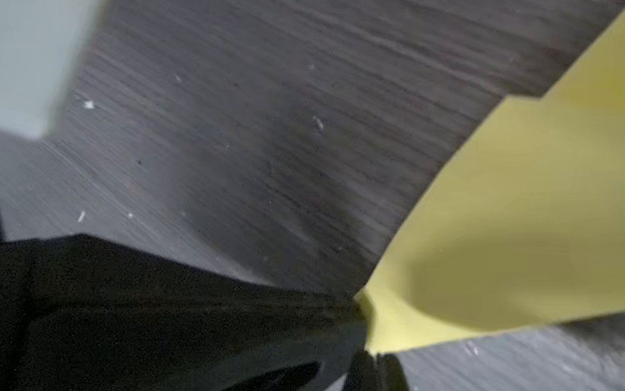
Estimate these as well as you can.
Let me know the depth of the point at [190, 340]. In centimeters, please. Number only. 9.7
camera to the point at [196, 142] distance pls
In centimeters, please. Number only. 15.8
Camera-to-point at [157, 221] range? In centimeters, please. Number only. 18.8
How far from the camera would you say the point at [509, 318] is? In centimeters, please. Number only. 10.3
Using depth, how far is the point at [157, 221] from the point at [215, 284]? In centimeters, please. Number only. 8.5
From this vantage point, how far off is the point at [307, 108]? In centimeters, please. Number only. 12.4
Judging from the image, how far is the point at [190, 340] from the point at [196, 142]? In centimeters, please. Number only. 7.7
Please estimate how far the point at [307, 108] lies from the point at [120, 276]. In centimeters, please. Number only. 5.8
